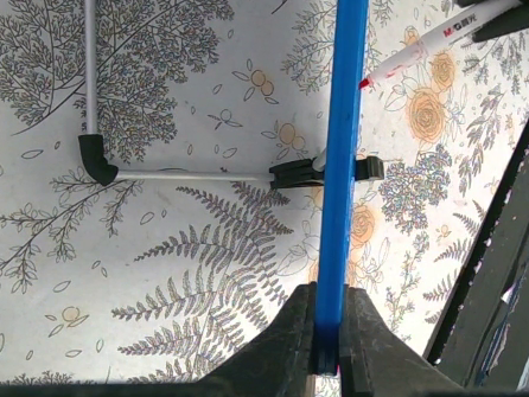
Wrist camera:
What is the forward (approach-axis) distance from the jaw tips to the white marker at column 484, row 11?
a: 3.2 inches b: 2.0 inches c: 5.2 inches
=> c: 5.2 inches
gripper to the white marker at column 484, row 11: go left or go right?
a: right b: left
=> a: right
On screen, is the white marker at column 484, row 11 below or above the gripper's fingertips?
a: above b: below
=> a: above
